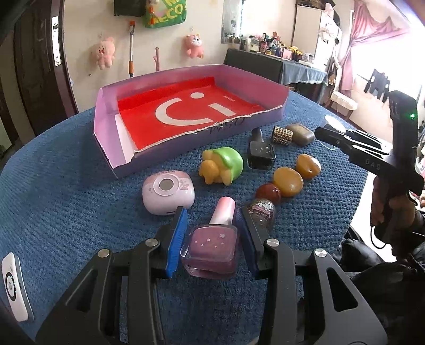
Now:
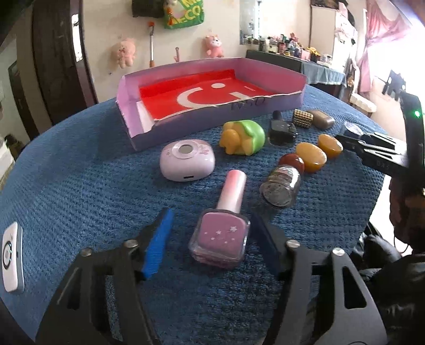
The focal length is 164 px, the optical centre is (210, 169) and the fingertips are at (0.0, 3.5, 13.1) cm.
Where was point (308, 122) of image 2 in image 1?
[287, 140]
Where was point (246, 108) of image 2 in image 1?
[225, 129]
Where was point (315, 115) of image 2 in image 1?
[295, 131]
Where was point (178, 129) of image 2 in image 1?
[158, 155]
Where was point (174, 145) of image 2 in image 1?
[155, 178]
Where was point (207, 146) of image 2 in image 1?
[186, 180]
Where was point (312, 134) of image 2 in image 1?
[291, 152]
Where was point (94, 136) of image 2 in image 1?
[75, 156]
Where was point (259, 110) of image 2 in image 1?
[239, 129]
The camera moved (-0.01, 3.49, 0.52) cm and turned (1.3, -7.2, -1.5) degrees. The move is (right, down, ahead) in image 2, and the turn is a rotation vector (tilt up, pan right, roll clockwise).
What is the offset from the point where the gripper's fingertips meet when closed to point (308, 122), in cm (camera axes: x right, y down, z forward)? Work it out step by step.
In image 1: (287, 140)
Lens distortion: too large to triangulate
Depth: about 20.8 cm
Right of the camera: about 14.6 cm
Down from the camera: about -7.0 cm
From the fingertips = (right, down, depth) - fingertips = (14.6, -7.0, 20.8) - (0.0, 3.5, 13.1) = (14.6, -10.5, 7.7) cm
Between the fingers? no
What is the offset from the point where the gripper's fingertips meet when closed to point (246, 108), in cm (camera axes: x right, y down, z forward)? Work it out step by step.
In image 1: (225, 129)
Lens distortion: too large to triangulate
Depth: about 20.9 cm
Right of the camera: about 4.8 cm
Down from the camera: about -8.2 cm
From the fingertips = (right, down, depth) - fingertips = (4.8, -8.2, 20.9) - (0.0, 3.5, 13.1) = (4.8, -11.7, 7.8) cm
Between the fingers? no
